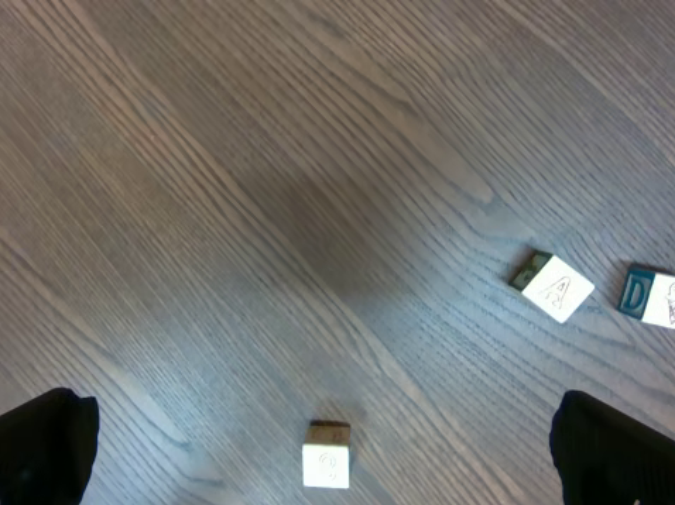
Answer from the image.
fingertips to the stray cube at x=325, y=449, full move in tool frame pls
1.3 centimetres right, then 17.5 centimetres down, then 14.3 centimetres forward
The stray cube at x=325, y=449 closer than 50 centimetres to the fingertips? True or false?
true
